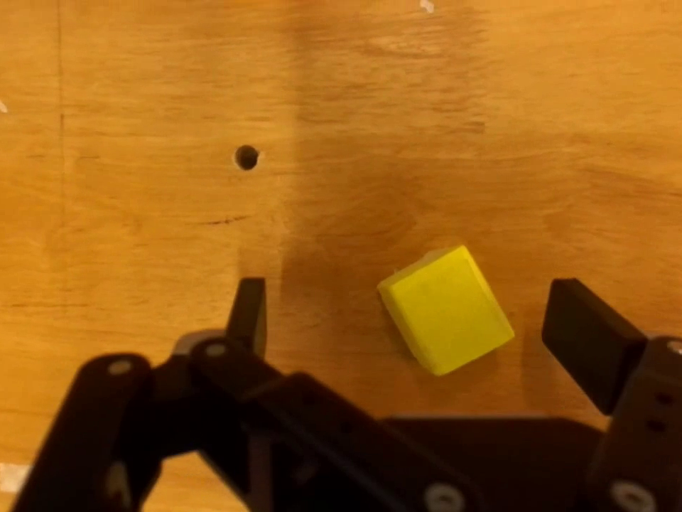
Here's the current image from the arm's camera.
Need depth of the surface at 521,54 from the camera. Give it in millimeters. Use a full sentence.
From where the picture was taken, the surface at 521,54 is about 199 millimeters away.
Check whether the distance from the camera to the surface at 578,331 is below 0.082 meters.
no
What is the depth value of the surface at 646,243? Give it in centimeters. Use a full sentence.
Relative to the camera, the surface at 646,243 sits at a depth of 19.8 centimeters.
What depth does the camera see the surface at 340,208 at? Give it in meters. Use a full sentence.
The surface at 340,208 lies at roughly 0.207 meters from the camera.
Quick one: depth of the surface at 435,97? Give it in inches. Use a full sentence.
The camera is separated from the surface at 435,97 by 8.0 inches.
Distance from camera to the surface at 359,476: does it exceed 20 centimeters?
no
